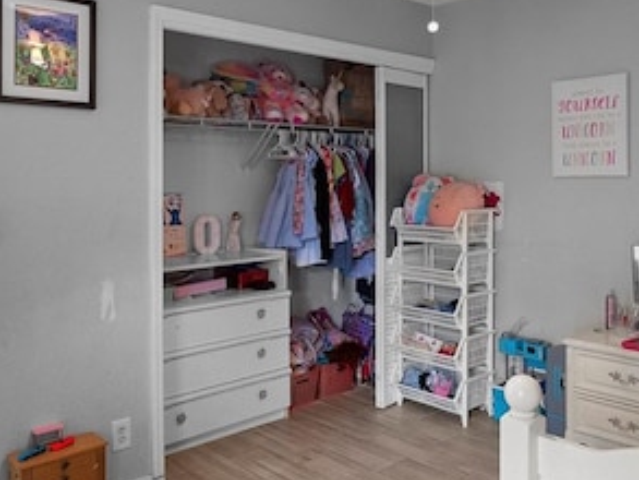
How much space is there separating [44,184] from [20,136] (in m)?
0.20

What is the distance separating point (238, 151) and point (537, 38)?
1862 mm

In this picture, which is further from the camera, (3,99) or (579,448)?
(3,99)

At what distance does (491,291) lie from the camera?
3853mm

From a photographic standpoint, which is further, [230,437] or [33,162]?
[230,437]

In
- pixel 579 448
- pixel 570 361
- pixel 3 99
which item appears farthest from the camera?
pixel 570 361

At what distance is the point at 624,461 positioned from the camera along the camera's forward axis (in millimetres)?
1211

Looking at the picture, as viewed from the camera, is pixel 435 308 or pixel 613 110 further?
pixel 435 308

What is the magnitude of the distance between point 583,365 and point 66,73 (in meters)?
2.53

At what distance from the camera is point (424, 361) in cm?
390

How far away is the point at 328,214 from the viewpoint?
4.09 meters

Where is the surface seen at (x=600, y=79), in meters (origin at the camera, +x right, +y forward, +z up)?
(1.44, 3.28, 0.82)

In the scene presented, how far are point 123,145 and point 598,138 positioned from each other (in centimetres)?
230

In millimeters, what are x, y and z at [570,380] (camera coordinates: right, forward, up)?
(1150, 3051, -636)

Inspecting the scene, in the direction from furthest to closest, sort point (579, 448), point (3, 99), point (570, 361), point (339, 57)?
point (339, 57), point (570, 361), point (3, 99), point (579, 448)

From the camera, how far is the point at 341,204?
4151mm

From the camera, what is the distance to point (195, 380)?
139 inches

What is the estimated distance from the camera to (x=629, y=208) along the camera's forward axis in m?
3.24

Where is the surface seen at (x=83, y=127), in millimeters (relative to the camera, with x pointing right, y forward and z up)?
(-952, 2780, 465)

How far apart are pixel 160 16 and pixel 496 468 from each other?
2554 millimetres

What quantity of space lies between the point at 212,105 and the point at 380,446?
198cm

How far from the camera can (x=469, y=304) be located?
3.84 m

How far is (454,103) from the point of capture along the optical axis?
4.03m
